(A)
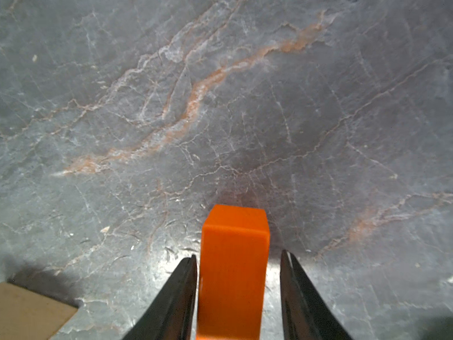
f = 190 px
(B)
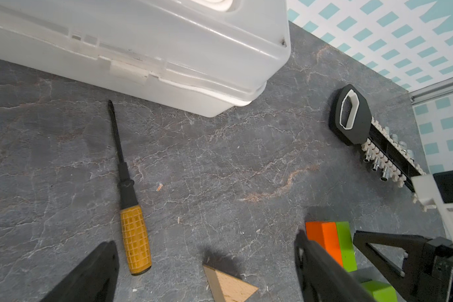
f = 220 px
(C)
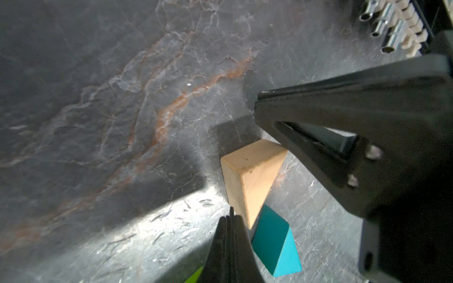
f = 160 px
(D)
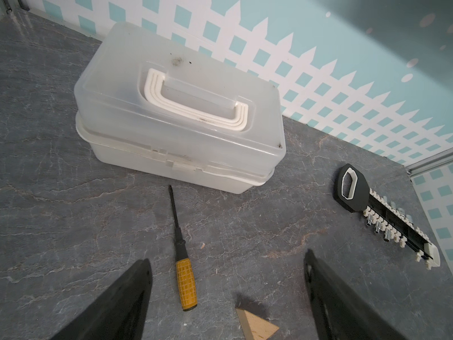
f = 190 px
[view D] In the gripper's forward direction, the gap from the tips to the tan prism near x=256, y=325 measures 7 cm.
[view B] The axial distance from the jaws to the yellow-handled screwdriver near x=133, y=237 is 8 cm.
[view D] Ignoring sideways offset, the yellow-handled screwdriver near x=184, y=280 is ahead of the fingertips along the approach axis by 9 cm.
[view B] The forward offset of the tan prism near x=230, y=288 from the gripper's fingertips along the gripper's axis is 7 cm.
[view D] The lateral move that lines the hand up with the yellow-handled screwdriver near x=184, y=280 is 5 cm to the left.
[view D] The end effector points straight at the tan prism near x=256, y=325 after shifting 4 cm to the right and 20 cm down.
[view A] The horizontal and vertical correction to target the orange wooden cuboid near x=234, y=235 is 0 cm to the left and 3 cm up.
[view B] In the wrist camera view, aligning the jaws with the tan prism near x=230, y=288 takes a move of 3 cm to the right and 14 cm down.
